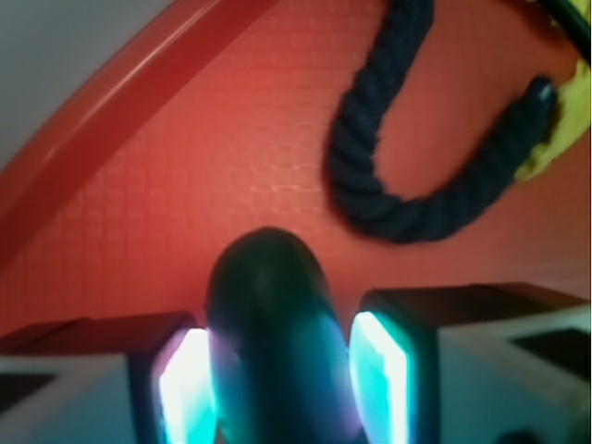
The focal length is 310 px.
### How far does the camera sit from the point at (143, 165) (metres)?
It's 0.11 metres away.

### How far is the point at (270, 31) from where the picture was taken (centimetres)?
It's roughly 12 centimetres from the lens.

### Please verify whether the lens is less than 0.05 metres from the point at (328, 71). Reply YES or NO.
NO.

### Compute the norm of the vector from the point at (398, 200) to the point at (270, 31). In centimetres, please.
I get 8 centimetres.

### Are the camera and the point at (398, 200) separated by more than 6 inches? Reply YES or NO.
NO.

